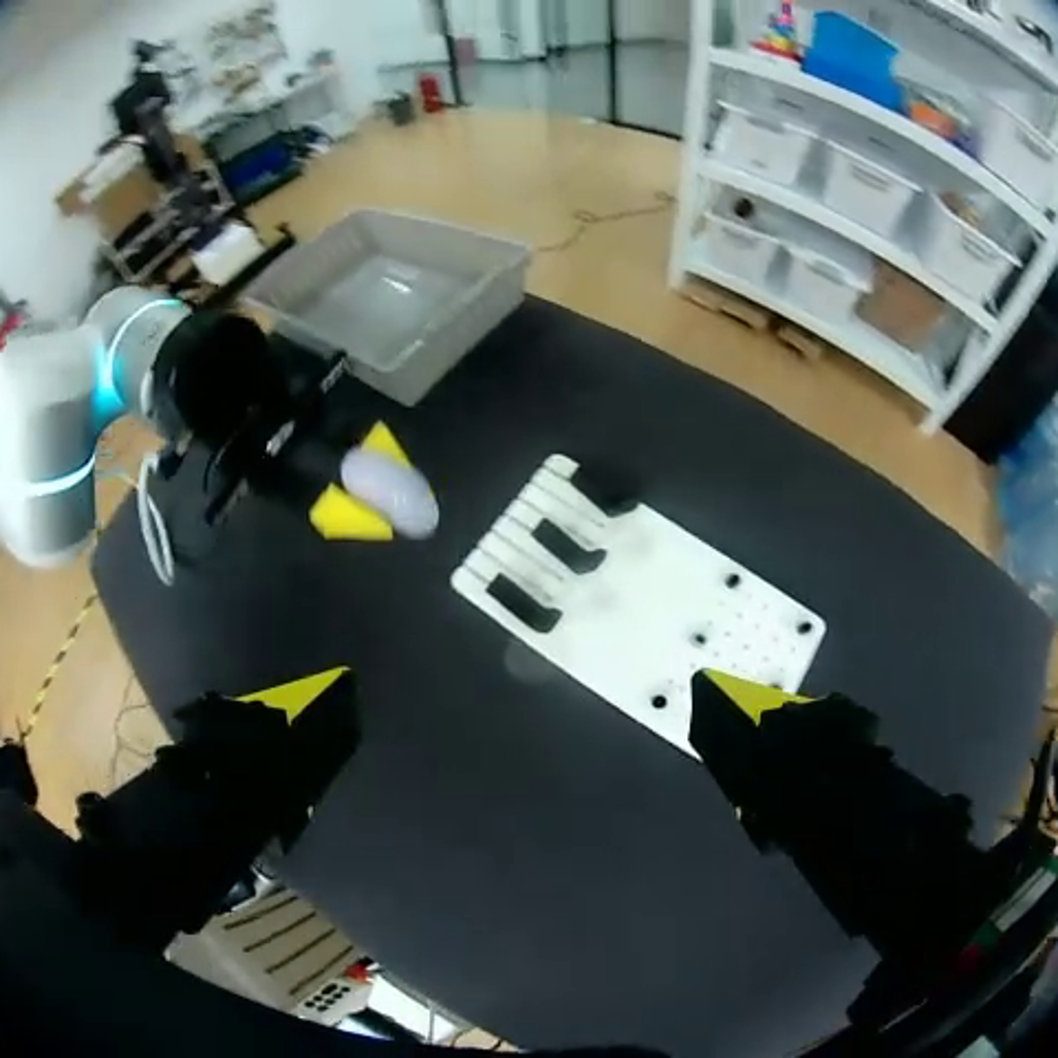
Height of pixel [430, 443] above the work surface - 0.0 centimetres
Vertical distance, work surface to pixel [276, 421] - 19.2 centimetres
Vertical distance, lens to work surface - 37.7 centimetres
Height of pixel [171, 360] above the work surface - 26.7 centimetres
